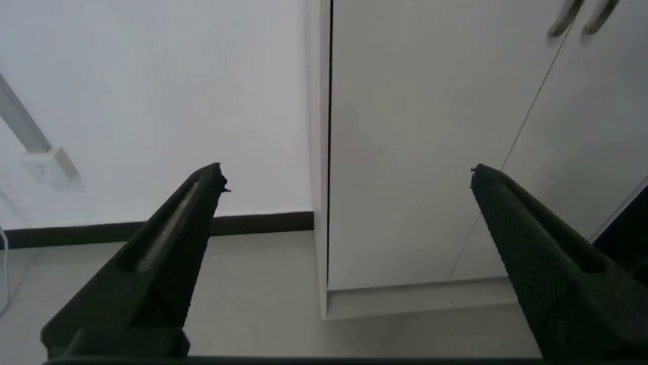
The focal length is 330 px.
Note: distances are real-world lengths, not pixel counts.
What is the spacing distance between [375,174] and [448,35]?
0.646 ft

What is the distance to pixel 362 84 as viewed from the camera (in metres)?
0.375

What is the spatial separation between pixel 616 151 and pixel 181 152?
786 mm

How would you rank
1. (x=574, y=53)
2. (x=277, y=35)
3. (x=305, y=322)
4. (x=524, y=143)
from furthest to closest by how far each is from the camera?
(x=305, y=322) → (x=277, y=35) → (x=524, y=143) → (x=574, y=53)

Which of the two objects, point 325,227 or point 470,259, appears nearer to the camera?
point 325,227

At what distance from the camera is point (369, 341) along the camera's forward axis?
0.736 meters

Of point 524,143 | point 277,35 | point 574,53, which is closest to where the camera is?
point 574,53

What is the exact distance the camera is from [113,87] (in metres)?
0.634

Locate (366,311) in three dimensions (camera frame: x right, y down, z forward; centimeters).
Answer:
(10.7, 29.4, 77.4)

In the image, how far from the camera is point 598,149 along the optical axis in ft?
1.549

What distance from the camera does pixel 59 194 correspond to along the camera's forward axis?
0.771 metres

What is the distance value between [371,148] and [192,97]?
0.412m

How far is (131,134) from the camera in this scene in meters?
0.696

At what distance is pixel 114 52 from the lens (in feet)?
1.956

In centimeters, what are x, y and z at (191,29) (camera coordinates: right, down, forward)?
(-22.8, -27.9, 58.6)

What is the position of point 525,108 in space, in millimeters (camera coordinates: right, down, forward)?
(264, -99, 419)

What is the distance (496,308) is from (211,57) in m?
0.852

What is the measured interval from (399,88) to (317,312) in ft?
1.885

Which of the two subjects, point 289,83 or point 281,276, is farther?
point 281,276

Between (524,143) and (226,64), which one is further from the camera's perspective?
(226,64)

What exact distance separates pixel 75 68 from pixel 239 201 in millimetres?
424

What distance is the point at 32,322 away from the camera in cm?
74.2

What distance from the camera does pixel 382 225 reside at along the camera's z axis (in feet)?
1.807
